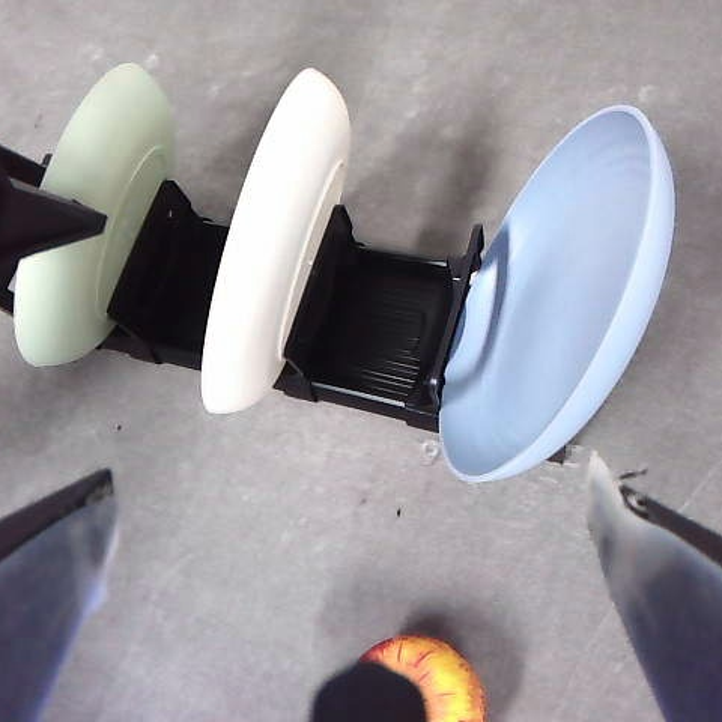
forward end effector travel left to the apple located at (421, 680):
0.14 m.
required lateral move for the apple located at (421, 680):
Right.
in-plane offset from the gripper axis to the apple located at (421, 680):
0.03 m to the right, then 0.19 m down.
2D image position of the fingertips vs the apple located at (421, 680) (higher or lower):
Higher.
